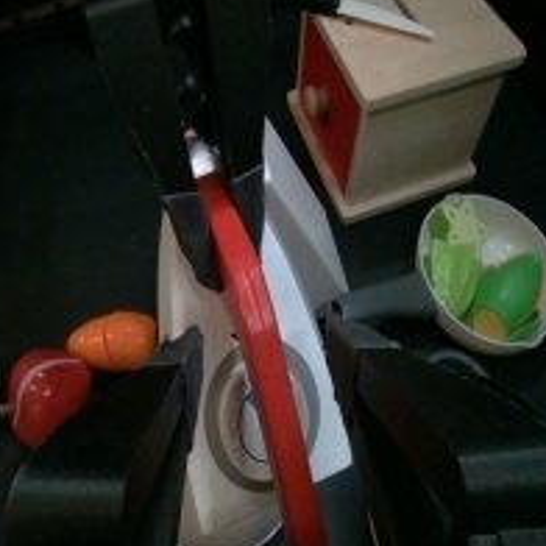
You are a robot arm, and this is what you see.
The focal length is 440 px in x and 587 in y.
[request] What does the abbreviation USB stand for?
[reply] Universal Serial Bus
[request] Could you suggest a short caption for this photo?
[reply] Robot gripper above toy food and a wooden box
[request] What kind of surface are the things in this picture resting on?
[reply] They are resting on a dark, nearly black surface.
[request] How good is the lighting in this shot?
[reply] The lighting is rather dim, and the image looks a bit soft and grainy.
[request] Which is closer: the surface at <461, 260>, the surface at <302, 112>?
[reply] the surface at <461, 260>
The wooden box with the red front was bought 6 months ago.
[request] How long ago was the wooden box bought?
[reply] 6 months ago
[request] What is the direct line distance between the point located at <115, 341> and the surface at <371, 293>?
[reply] 217mm
